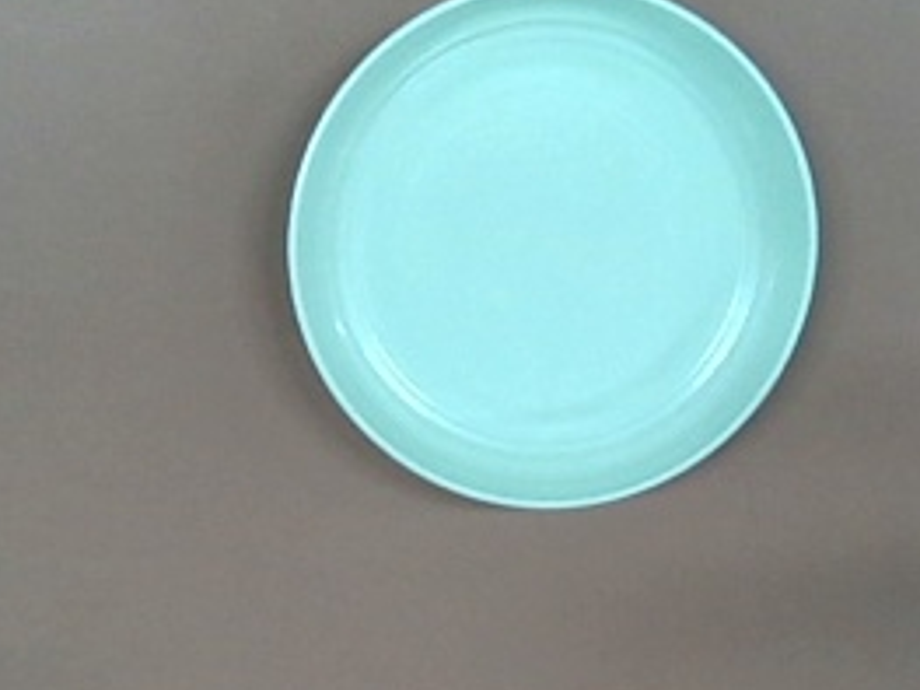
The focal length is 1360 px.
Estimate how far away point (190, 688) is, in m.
0.583
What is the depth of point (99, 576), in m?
0.571
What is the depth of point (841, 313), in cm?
54.0
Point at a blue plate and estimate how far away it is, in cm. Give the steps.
Position in the image: (554, 197)
Edges: (292, 243), (816, 243)
Span in pixels = 816 − 292 = 524 px
Actual span ≈ 19.8 cm
Distance from the camera = focal length × actual span / span in pixels = 1360 × 19.8 / 524 = 51.4 cm
